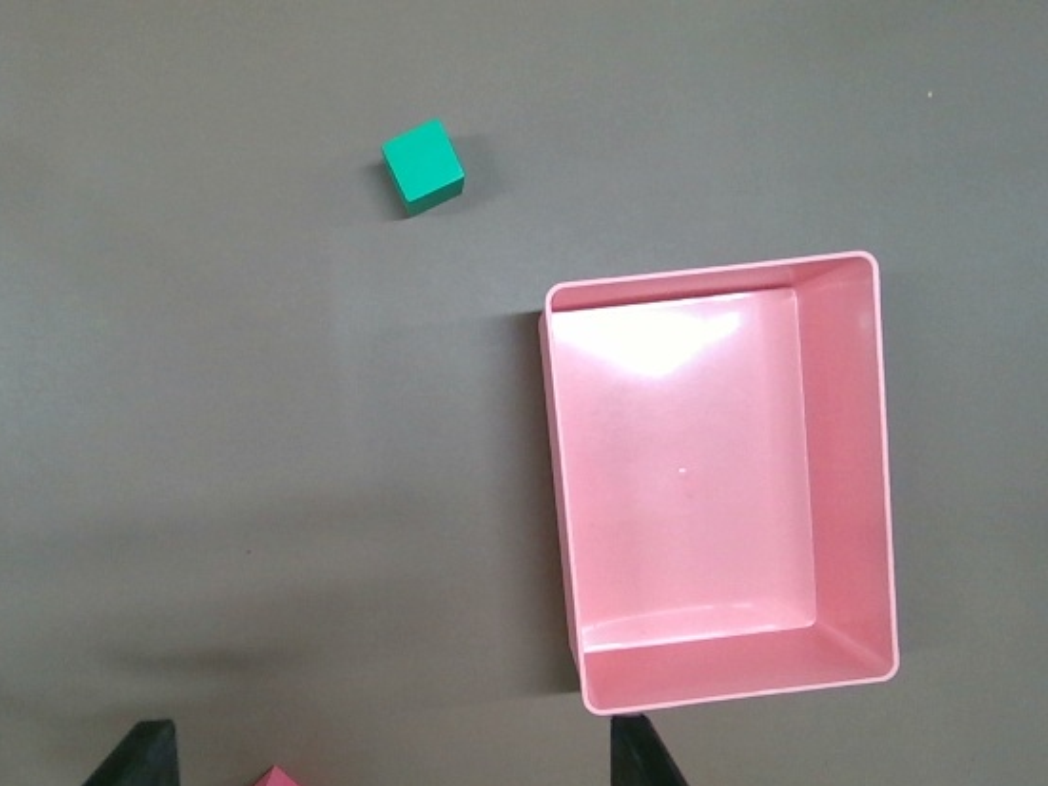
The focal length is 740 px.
With the gripper opened to 11 cm, will the green cube @ <421, 157> fit between the fingers? Answer: yes
